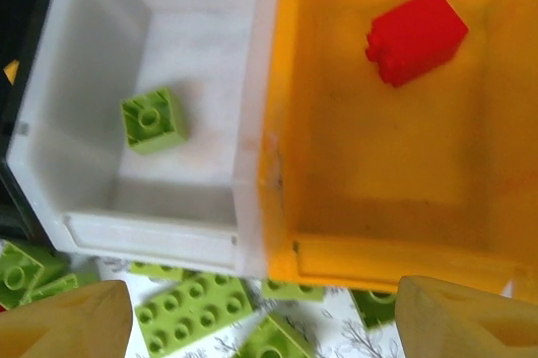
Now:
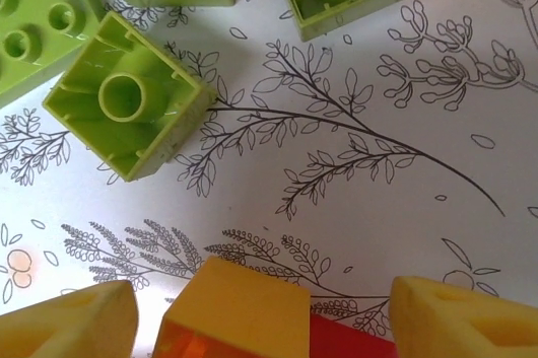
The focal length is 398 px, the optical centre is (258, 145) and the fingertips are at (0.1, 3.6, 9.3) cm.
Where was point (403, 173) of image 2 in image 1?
out of view
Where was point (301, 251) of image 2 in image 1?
out of view
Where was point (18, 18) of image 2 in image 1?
[205, 301]
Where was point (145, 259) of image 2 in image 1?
out of view
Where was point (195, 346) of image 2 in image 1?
out of view
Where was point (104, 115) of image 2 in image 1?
out of view
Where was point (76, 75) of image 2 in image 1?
[245, 347]
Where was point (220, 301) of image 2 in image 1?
out of view
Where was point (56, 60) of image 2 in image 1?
[223, 326]
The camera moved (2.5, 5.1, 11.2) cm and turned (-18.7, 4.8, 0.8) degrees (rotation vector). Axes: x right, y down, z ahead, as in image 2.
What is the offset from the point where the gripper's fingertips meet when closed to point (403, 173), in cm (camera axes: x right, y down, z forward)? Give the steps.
Match in image 1: out of view, so can't triangulate
Estimated depth: about 11.5 cm
Right of the camera = (x - centre x) * depth / focal length = (403 - 258) * 11.5 / 398 = 4.2 cm
Down from the camera = (y - centre y) * depth / focal length = (173 - 145) * 11.5 / 398 = 0.8 cm
Offset = (right, down, depth) - fingertips = (4.2, 0.8, 11.5) - (0.1, 3.6, 9.3) = (4.1, -2.8, 2.2) cm
Between the fingers? no
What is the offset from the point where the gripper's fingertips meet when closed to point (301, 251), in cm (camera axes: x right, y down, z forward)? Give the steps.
Match in image 1: out of view, so can't triangulate
Estimated depth: about 12.0 cm
Right of the camera = (x - centre x) * depth / focal length = (301 - 258) * 12.0 / 398 = 1.3 cm
Down from the camera = (y - centre y) * depth / focal length = (251 - 145) * 12.0 / 398 = 3.2 cm
Offset = (right, down, depth) - fingertips = (1.3, 3.2, 12.0) - (0.1, 3.6, 9.3) = (1.2, -0.4, 2.7) cm
Between the fingers? no
